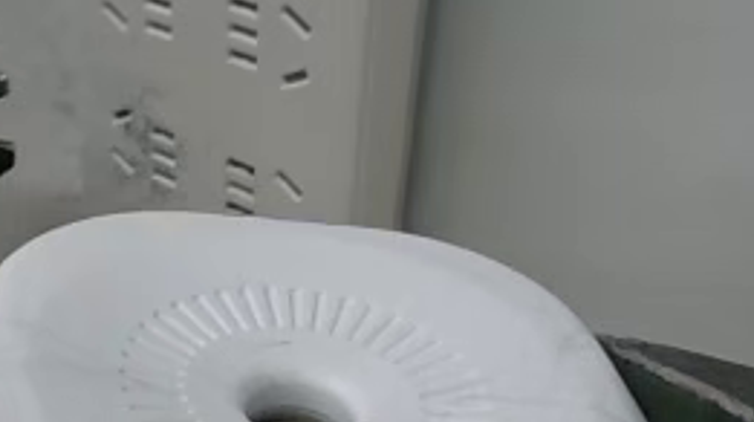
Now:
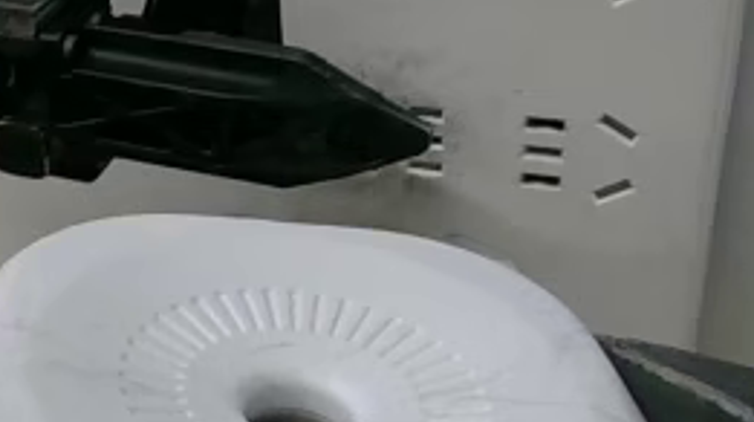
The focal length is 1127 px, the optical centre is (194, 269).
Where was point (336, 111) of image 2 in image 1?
moved
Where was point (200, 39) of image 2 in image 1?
moved
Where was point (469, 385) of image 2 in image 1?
on the gripper
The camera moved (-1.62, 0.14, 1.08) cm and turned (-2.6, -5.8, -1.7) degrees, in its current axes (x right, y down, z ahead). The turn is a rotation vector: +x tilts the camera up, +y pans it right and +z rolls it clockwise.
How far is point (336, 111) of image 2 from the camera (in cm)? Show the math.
Match in image 1: it moved, so can't triangulate
Depth ≈ 23.0 cm
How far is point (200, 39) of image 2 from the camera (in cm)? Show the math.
Match in image 1: it moved, so can't triangulate
Depth ≈ 23.5 cm
